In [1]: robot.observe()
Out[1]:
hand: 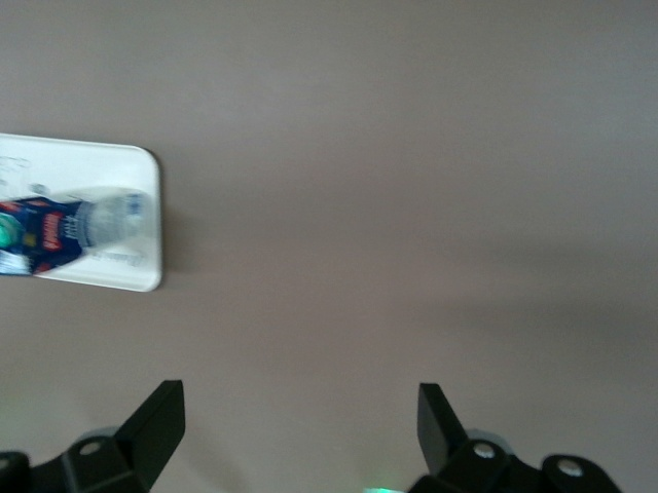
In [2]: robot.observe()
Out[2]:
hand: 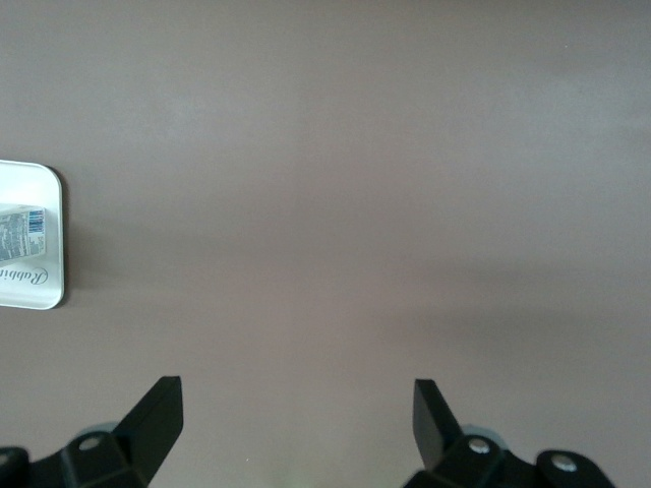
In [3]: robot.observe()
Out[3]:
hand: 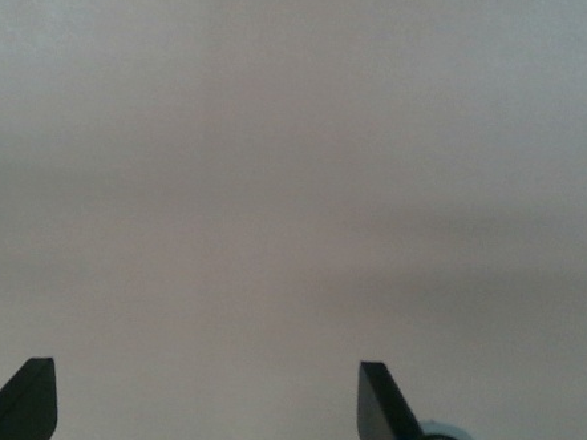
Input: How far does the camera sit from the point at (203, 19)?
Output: 0.525 m
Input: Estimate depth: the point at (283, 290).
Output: 0.607 m
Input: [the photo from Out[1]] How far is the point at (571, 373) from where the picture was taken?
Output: 0.554 m
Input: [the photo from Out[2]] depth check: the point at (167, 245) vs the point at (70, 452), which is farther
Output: the point at (167, 245)
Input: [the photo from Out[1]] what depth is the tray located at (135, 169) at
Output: 0.571 m
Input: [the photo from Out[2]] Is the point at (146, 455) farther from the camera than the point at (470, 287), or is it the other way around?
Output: the point at (470, 287)
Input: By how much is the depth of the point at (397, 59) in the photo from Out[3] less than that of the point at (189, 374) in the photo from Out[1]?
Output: 0.103 m
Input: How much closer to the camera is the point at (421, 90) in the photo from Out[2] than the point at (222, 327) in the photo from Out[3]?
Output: 0.081 m
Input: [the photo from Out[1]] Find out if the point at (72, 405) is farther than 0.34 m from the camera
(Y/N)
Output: Y
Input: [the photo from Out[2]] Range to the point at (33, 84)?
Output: 0.544 m
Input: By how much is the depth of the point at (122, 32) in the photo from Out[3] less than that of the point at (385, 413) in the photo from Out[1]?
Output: 0.093 m
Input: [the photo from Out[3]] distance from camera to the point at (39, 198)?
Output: 0.561 m
